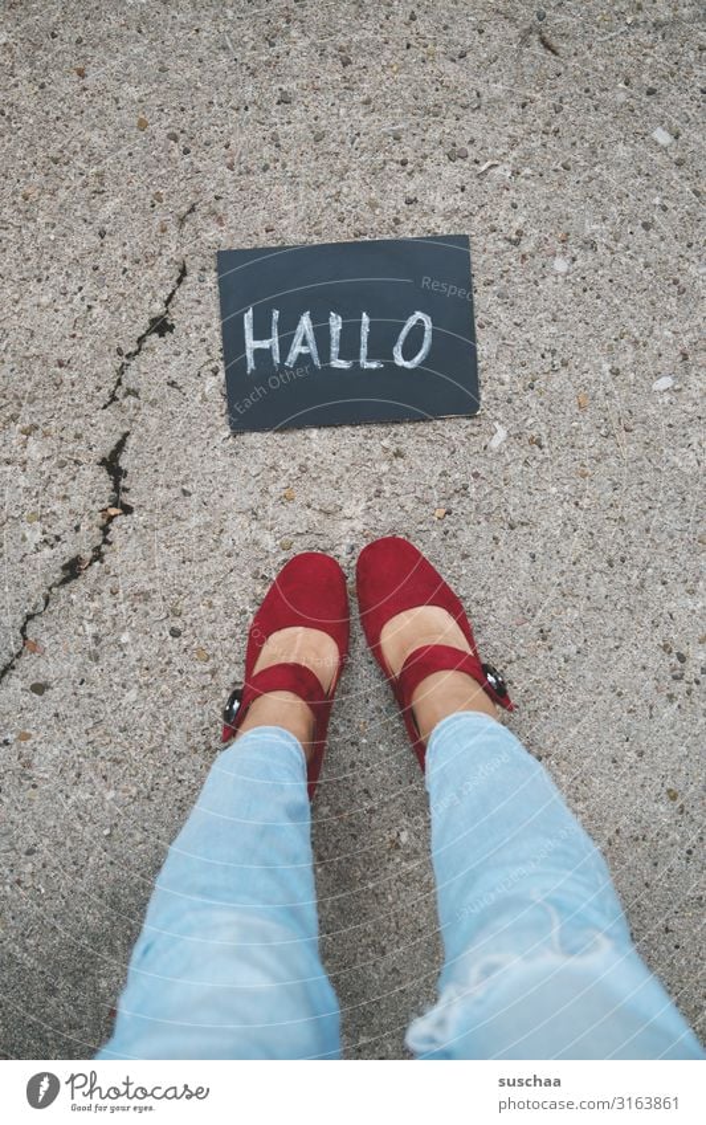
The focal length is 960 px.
Prompt: Estimate the distance that separates the black chalkboard sign at <349, 333> and the light blue jeans at <489, 925>. I need it in mm.
Response: 486 millimetres

Prompt: Which sits in front relative to the camera, the black chalkboard sign or the light blue jeans?
Response: The light blue jeans

Prompt: Quick one: depth of the red shoe at <286, 610>? I need it in mm.
Response: 806 millimetres

Prompt: What depth would a depth sensor at the camera report for point <700, 938>? I need it in mm.
Response: 809 millimetres

Prompt: distance point <68, 207> and the red shoe at <286, 610>
I need it in mm.
Response: 393 millimetres

Prompt: Tell me the distance from the camera to point <319, 224>. I need it in mm.
Response: 828 millimetres

Prompt: Estimate the distance from the camera to point <558, 607>. I need it in mm.
Response: 826 millimetres

